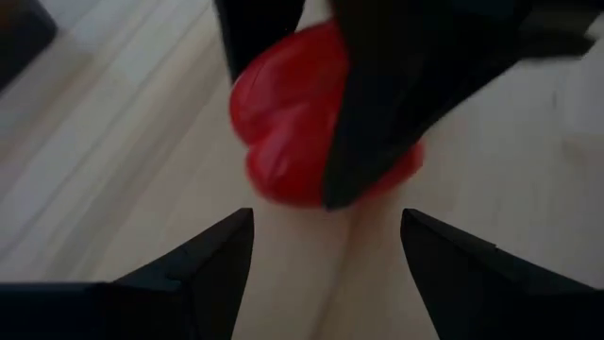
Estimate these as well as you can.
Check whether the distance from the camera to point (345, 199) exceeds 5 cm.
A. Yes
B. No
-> A
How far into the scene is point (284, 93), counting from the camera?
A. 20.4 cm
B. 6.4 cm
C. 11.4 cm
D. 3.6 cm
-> C
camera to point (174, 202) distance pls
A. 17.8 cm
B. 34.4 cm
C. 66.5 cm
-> A
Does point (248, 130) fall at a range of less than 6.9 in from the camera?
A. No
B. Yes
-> B
